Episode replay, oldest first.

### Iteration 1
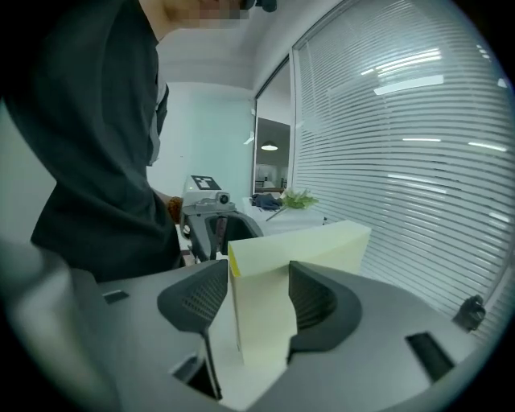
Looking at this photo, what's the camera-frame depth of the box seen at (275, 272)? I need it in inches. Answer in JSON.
{"estimate_in": 4.3}
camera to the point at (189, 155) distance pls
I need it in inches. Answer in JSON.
{"estimate_in": 54.6}
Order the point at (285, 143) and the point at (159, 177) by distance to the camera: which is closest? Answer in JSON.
{"estimate": "point at (159, 177)"}
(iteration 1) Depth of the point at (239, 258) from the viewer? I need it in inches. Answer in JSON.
{"estimate_in": 4.1}

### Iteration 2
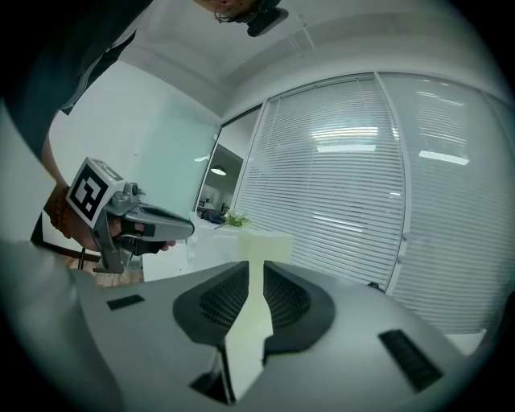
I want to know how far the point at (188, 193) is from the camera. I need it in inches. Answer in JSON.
{"estimate_in": 61.3}
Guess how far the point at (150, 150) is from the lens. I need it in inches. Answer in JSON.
{"estimate_in": 45.2}
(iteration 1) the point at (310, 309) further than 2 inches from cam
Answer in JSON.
{"estimate": true}
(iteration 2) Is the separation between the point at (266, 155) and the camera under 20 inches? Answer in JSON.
{"estimate": false}
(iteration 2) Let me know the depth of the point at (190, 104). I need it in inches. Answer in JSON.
{"estimate_in": 52.3}
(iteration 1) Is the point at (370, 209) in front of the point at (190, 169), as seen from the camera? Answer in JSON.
{"estimate": true}
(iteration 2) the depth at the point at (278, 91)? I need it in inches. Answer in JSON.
{"estimate_in": 39.8}
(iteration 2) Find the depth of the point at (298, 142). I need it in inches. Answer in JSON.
{"estimate_in": 30.9}
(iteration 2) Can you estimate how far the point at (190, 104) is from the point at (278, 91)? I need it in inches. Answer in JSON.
{"estimate_in": 49.3}
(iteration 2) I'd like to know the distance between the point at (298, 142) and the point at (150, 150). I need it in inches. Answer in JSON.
{"estimate_in": 66.1}
